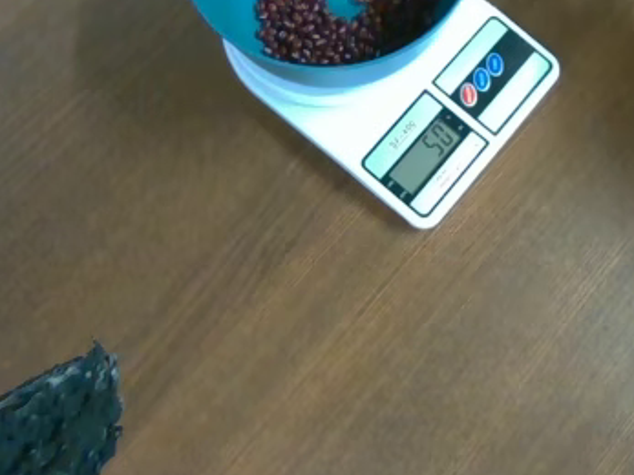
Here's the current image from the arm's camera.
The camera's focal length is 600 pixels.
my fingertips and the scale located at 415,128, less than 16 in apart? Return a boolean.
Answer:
true
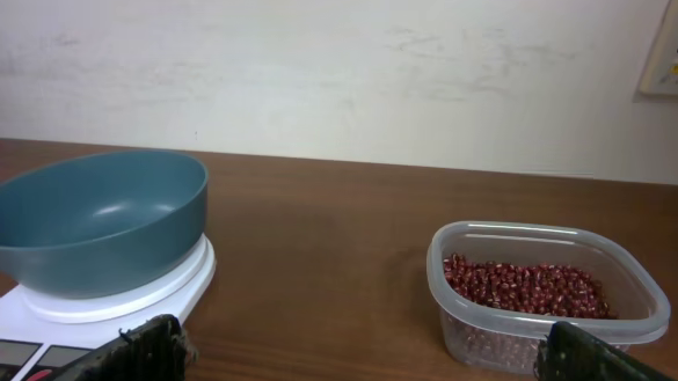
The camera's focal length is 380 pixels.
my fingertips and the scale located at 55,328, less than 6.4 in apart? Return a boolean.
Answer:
false
